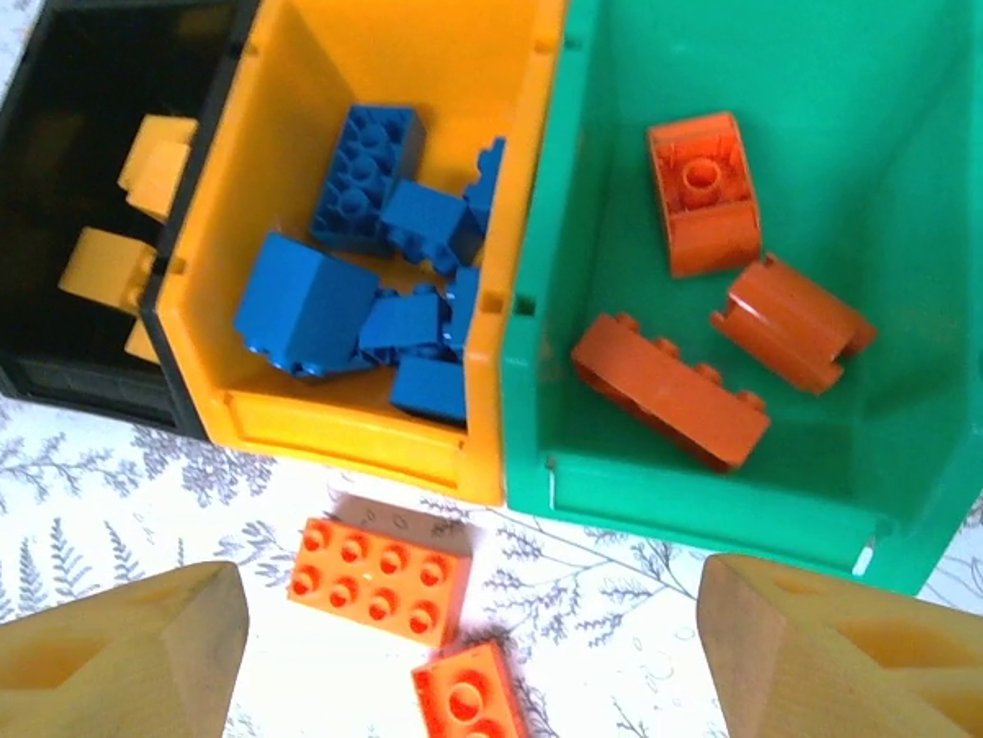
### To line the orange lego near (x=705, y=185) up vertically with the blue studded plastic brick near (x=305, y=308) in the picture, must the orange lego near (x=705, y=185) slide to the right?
no

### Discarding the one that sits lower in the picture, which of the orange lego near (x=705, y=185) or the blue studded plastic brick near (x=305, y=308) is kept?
the orange lego

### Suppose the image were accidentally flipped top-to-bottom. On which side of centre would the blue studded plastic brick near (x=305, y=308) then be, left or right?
left

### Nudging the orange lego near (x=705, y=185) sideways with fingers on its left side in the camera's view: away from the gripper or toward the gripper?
away from the gripper

